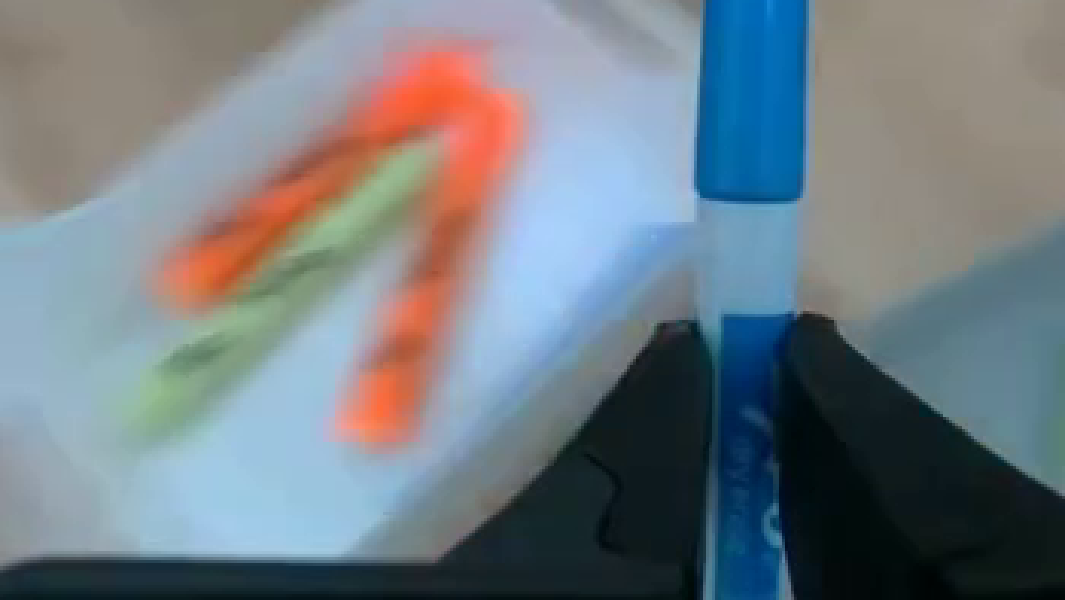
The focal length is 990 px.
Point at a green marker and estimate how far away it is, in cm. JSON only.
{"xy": [238, 333], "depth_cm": 29.4}
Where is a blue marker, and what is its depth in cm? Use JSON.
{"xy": [743, 126], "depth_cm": 8.7}
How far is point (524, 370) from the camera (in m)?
0.295
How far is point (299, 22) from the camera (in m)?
0.366
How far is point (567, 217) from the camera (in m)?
0.317
